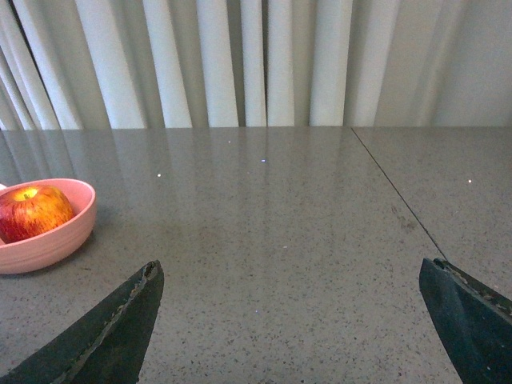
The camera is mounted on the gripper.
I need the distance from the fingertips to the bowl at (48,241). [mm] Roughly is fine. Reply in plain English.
The gap from the gripper tips to the bowl at (48,241) is around 290 mm.
